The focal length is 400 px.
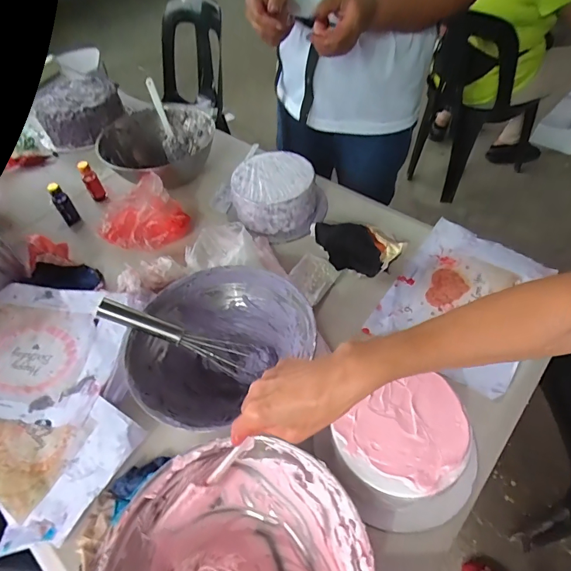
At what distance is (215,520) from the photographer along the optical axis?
44.6 cm

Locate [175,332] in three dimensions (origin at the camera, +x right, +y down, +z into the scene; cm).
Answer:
(-14.5, 6.2, 53.0)

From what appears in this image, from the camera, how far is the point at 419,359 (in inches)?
12.11

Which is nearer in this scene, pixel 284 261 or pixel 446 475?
pixel 446 475

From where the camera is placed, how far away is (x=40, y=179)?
90.4cm

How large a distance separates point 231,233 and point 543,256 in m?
1.663

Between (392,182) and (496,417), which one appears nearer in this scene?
(496,417)

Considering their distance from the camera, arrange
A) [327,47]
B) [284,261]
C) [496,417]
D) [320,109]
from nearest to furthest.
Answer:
1. [496,417]
2. [327,47]
3. [284,261]
4. [320,109]

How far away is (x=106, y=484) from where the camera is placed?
1.563 feet

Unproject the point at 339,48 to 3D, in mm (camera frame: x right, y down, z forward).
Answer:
(79, -348, 592)

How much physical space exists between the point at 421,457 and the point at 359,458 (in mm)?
62

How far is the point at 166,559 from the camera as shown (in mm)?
414

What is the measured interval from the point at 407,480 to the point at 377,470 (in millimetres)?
30

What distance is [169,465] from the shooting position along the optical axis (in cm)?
41.1

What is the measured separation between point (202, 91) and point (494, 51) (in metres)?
1.142

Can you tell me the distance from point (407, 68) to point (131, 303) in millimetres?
658

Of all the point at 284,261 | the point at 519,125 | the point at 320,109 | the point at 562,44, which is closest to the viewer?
the point at 284,261

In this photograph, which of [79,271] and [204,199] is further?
[204,199]

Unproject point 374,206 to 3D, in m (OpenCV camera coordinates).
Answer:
(0.172, -0.153, 0.778)

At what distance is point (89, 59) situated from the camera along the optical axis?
1838mm

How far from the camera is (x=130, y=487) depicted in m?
0.481

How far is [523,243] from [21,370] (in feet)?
6.370

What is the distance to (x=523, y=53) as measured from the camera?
1.375 metres
